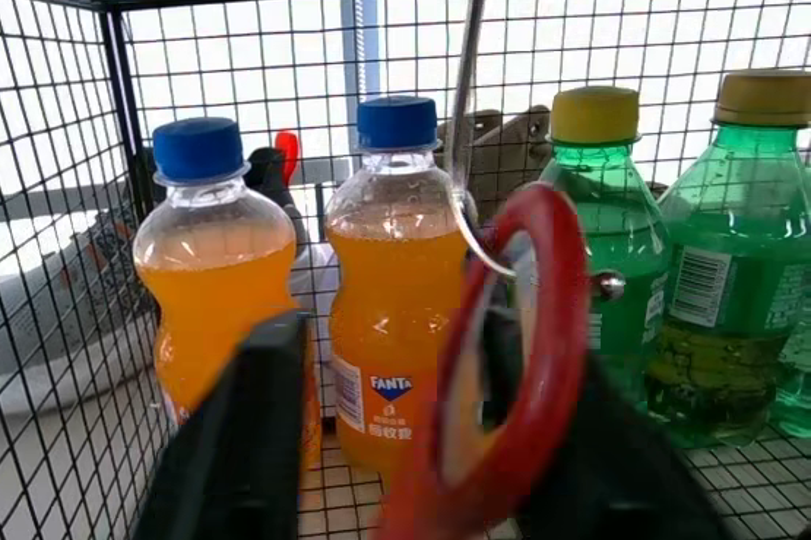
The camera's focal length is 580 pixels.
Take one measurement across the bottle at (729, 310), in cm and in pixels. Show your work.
True span ≈ 15.8 cm
Opposite edges: (719, 441), (748, 70)
Apparent span = √((748 − 719)² + (441 − 70)²) = 372 px
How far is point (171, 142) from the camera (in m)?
0.18
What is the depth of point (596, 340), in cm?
23.4
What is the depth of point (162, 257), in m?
0.19
